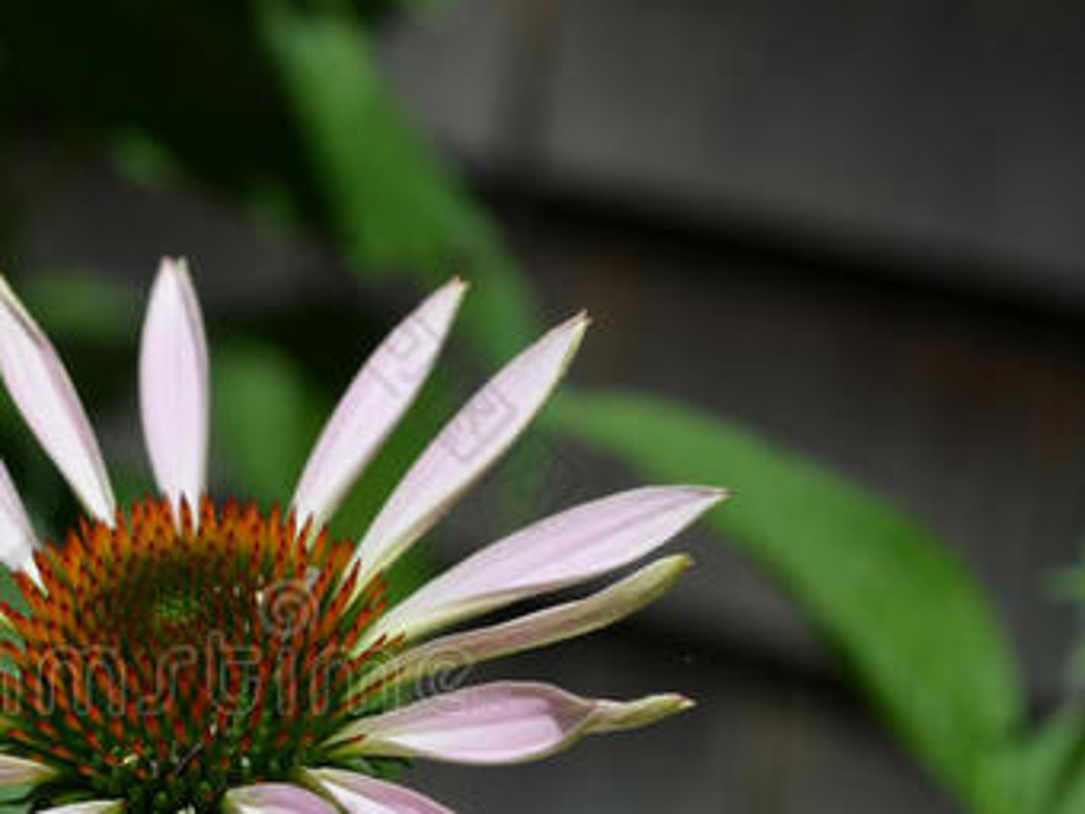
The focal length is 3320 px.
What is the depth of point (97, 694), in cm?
32.2
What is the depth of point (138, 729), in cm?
31.2
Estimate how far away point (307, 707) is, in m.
0.32
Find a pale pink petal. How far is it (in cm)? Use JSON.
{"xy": [499, 723], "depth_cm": 28.2}
